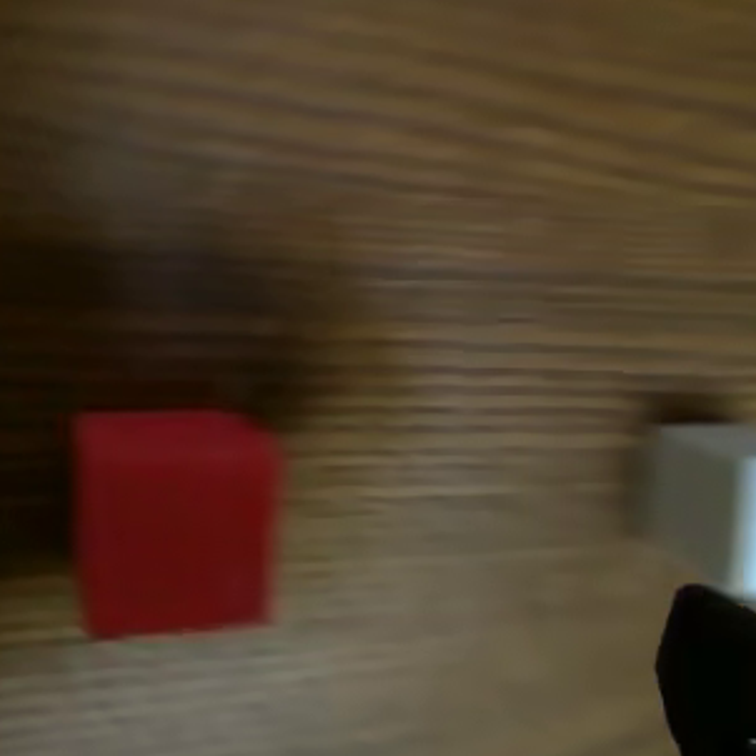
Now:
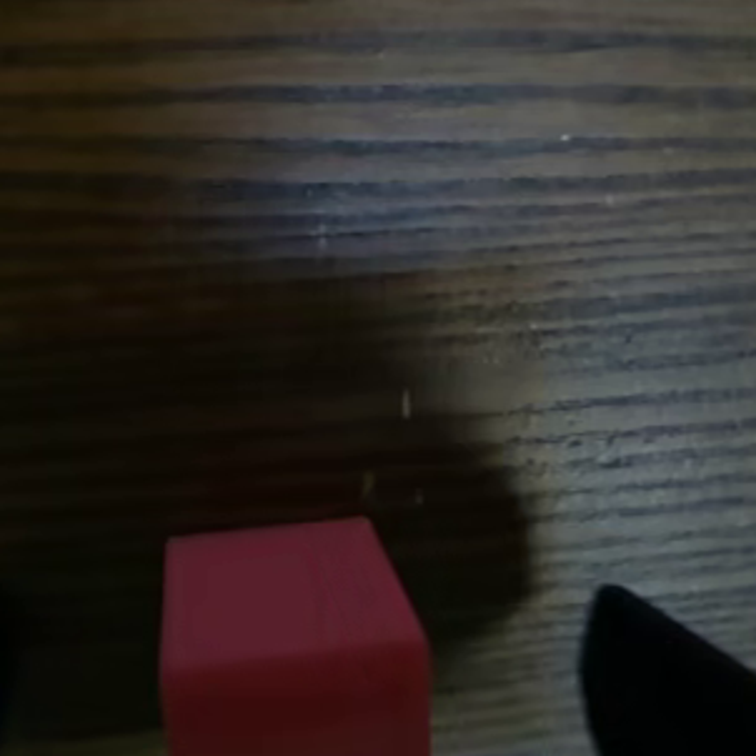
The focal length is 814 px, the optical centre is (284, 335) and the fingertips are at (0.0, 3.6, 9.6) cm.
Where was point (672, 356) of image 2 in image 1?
[443, 315]
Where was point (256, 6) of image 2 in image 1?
[184, 32]
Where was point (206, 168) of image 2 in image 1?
[138, 136]
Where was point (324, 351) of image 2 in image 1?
[207, 279]
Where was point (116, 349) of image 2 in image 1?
[56, 257]
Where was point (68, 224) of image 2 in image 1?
[33, 158]
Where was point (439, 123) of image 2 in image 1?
[301, 131]
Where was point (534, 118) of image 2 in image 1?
[366, 137]
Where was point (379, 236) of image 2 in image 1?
[252, 202]
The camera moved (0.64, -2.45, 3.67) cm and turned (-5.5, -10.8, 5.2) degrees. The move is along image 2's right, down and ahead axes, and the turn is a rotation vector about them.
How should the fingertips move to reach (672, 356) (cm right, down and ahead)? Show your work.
Same point in image 1: (443, 315)
Lens distortion: small
Without the rotation = (443, 315) rotated by (5.5, 10.8, -5.2) degrees = (606, 210)
Parallax in y = 210 - 356 = -146 px
Pixels from centre = 210 - 335 = -125 px
Depth = (focal length · move down - pixels from centre · move ahead) / parallax = (814 · (-2.45) - (-125) · 3.67) / (-146) = (-1994.3 - (-458.75)) / (-146) = -1535.55 / (-146) = 10.5 cm
Right of the camera = (x - centre x) · depth / focal length = (672 - 284) · 10.5 / 814 = 5.0 cm
Down from the camera = (y - centre y) · depth / focal length = (356 - 335) · 10.5 / 814 = 0.3 cm
Offset = (right, down, depth) - fingertips = (5.0, 0.3, 10.5) - (0.0, 3.6, 9.6) = (5.0, -3.3, 0.9) cm
Between the fingers? no
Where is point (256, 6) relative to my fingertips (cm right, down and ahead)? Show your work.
Same point in image 1: (184, 32)
Lens distortion: small
Without the rotation = (184, 32) rotated by (5.5, 10.8, -5.2) degrees = (305, -54)
Parallax in y = -54 - 6 = -60 px
Pixels from centre = -54 - 335 = -389 px
Depth = (focal length · move down - pixels from centre · move ahead) / parallax = (814 · (-2.45) - (-389) · 3.67) / (-60) = (-1994.3 - (-1427.63)) / (-60) = -566.67 / (-60) = 9.4 cm
Right of the camera = (x - centre x) · depth / focal length = (256 - 284) · 9.4 / 814 = -0.3 cm
Down from the camera = (y - centre y) · depth / focal length = (6 - 335) · 9.4 / 814 = -3.8 cm
Offset = (right, down, depth) - fingertips = (-0.3, -3.8, 9.4) - (0.0, 3.6, 9.6) = (-0.3, -7.4, -0.2) cm
Between the fingers? no
